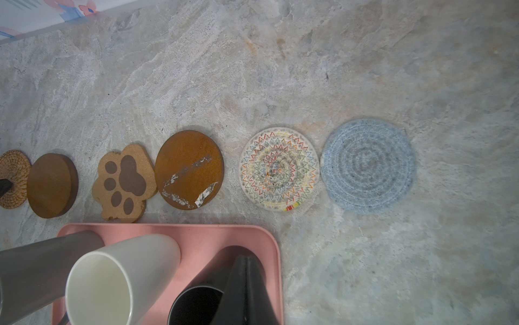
To aim at the black mug located at (194,304), where should the TCP go, across and up or down (cm)? left 6.1 cm; down 13.5 cm
Please estimate how far the black mug located at (194,304) lies ahead of the gripper tips along its pointing axis. Report lengths in cm. 5.3 cm
